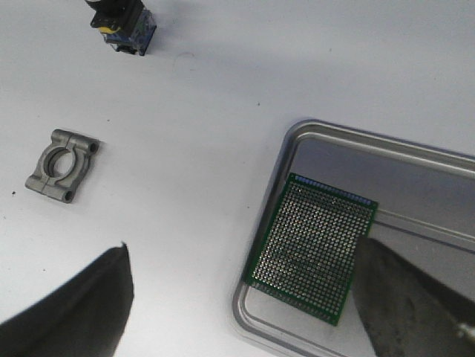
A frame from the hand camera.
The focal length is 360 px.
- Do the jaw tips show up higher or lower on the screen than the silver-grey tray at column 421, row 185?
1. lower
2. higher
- 1.
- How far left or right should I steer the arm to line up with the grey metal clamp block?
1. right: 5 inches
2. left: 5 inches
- 2.
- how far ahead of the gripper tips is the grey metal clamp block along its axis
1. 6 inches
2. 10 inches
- 1.
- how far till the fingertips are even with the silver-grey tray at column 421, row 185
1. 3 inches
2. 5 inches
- 2.
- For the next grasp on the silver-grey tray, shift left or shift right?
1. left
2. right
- 2.
